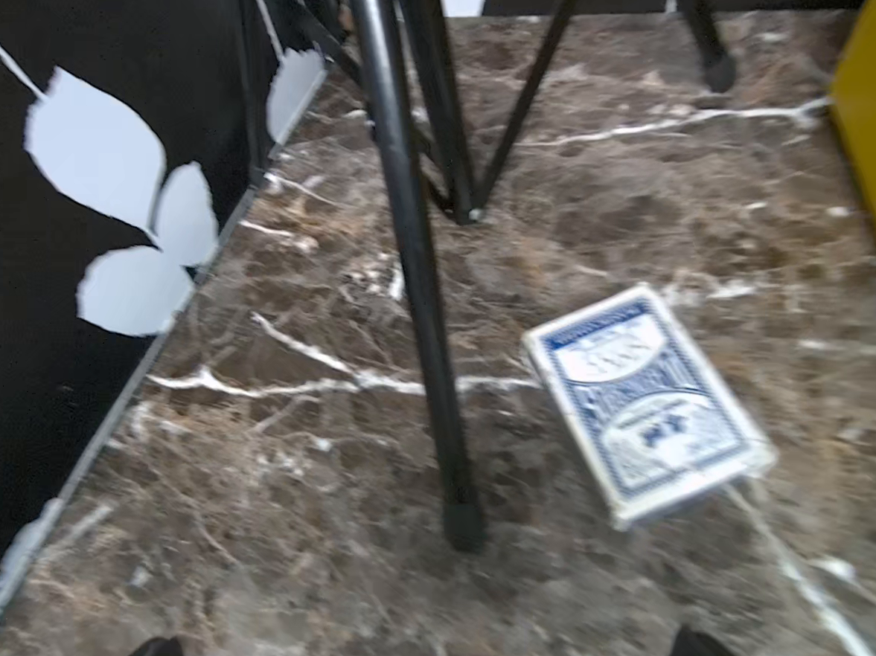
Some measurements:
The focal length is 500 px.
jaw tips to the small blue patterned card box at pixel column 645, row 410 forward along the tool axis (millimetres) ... 121
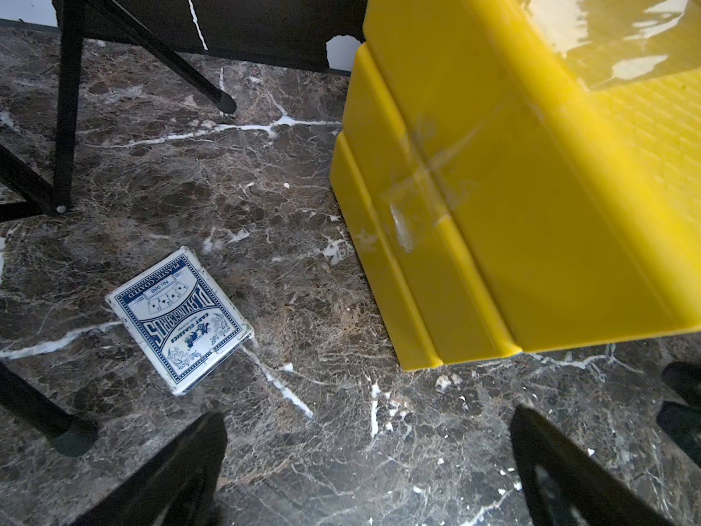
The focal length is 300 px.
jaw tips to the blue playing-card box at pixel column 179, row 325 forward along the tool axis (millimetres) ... 118
